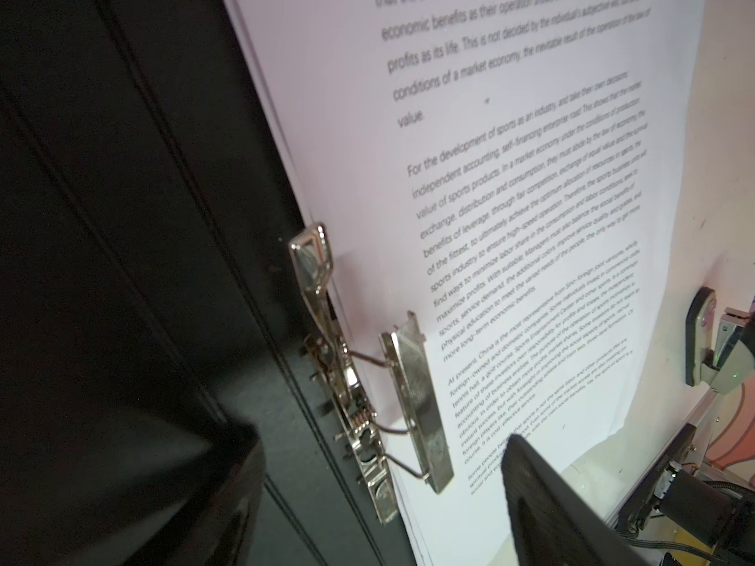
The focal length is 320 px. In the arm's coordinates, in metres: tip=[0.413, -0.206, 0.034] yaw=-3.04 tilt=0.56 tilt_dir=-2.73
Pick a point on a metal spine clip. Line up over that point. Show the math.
Metal spine clip: at (405, 362)
Going straight down, the gripper lands at: (353, 433)
Gap right in the picture ≈ 0.007 m
Gap up in the picture ≈ 0.031 m
Picture right, in the arm's axes = (cos(yaw), sin(yaw)) = (cos(-3.04), sin(-3.04)) = (-0.995, -0.101)
Picture up, in the arm's axes = (-sin(yaw), cos(yaw)) = (0.101, -0.995)
Move = gap right * picture right + gap up * picture up = 0.007 * (-0.995, -0.101) + 0.031 * (0.101, -0.995) = (-0.004, -0.032) m
New position = tip + move = (0.413, -0.206) + (-0.004, -0.032) = (0.409, -0.238) m
Length of the move = sqrt((-0.004)^2 + (-0.032)^2) = 0.032 m
Lined up already (within 0.02 m)? 0.032 >= 0.02, so no
